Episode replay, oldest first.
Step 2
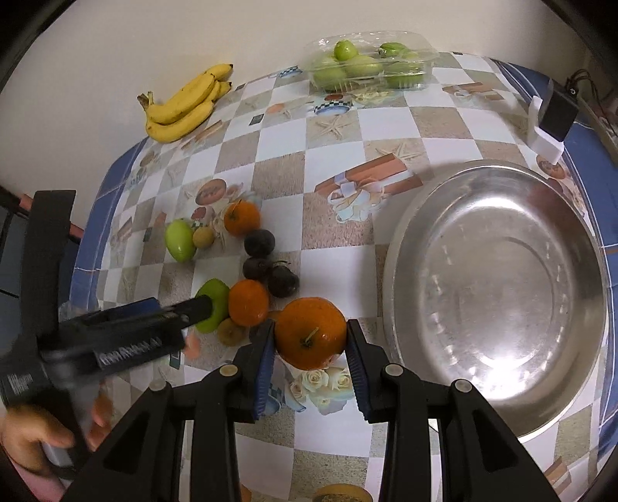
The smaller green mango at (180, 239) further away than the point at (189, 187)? No.
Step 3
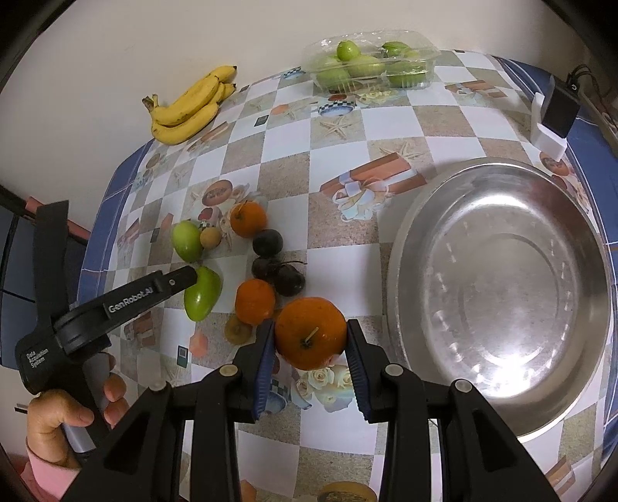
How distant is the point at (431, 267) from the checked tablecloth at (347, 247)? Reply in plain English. Estimated: 7.5 cm.
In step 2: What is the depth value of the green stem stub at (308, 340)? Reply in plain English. Somewhere near 10.2 cm.
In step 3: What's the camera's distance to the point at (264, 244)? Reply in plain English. Roughly 21.0 cm.
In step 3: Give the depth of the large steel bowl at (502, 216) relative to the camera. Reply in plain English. 15.8 cm from the camera.
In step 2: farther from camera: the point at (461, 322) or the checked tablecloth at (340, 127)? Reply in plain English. Looks like the checked tablecloth at (340, 127).
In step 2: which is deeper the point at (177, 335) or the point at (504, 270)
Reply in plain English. the point at (504, 270)
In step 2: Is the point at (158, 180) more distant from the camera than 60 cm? No.
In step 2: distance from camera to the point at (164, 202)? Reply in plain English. The depth is 31.6 cm.
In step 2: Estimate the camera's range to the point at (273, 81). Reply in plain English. 33.2 cm or so.
